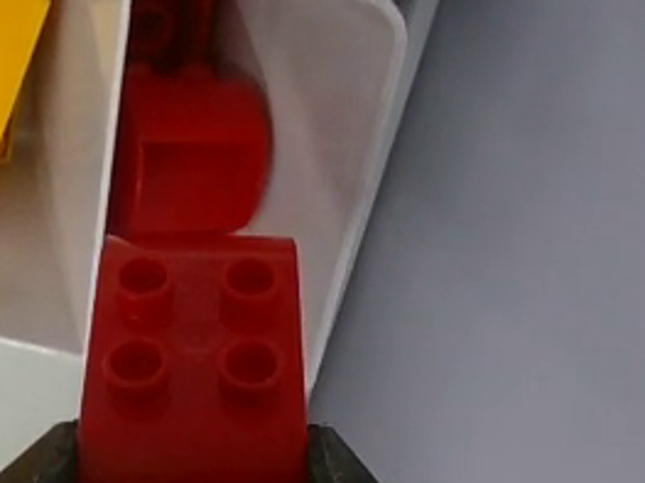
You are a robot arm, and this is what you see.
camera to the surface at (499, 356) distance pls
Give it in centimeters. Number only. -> 33.0
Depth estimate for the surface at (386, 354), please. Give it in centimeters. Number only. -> 39.4
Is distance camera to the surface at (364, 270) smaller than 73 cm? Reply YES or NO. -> YES
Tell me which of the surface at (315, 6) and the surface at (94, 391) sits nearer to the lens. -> surface at (94, 391)
